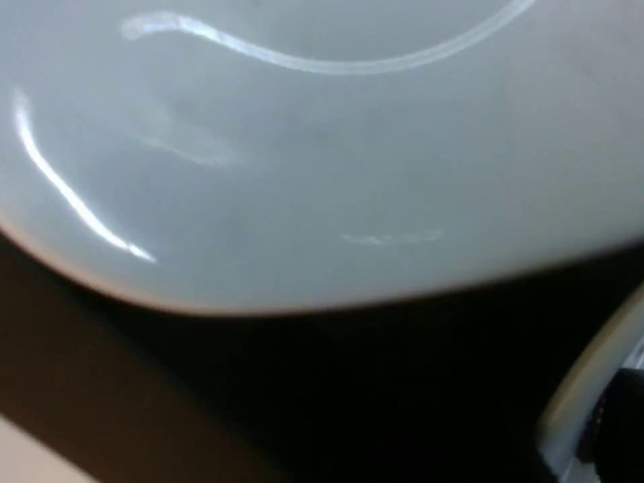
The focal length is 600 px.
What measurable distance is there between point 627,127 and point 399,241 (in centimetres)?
3.9

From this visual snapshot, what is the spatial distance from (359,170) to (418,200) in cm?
1.1

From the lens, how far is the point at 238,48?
88 mm

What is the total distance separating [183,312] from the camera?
0.092 m

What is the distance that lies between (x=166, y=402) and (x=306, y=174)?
0.130 ft

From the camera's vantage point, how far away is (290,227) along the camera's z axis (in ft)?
0.312

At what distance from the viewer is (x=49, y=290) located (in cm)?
8.0

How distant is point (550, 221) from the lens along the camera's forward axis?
99mm

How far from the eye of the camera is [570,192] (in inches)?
3.84

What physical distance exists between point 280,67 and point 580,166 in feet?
0.162

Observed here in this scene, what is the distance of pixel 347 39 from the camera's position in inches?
3.48

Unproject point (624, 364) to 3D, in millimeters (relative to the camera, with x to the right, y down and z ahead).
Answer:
(58, 24, 117)

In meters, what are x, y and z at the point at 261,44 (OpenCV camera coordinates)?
(-0.009, -0.029, 0.089)

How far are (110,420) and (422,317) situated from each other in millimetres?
54

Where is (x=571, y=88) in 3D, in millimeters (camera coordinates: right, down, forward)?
(38, -23, 92)

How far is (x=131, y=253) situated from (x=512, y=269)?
6.1 centimetres

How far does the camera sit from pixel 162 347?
0.088 meters

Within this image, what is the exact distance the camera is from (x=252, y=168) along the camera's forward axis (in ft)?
0.304
